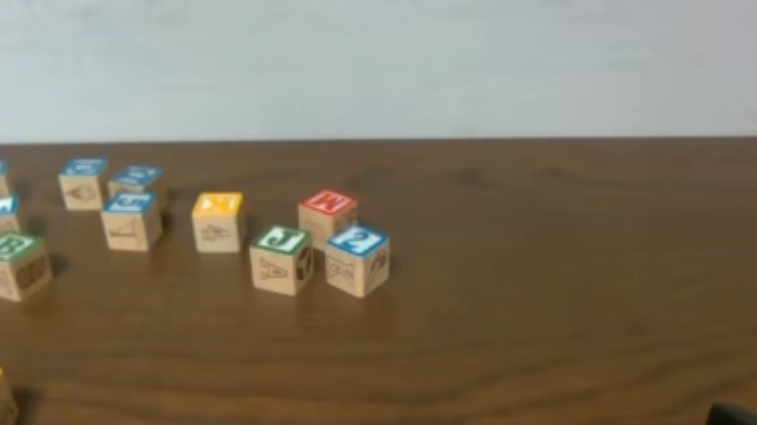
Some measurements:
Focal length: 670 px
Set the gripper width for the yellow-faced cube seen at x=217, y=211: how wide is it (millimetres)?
34 millimetres

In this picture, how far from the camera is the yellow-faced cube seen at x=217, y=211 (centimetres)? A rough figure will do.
44 centimetres

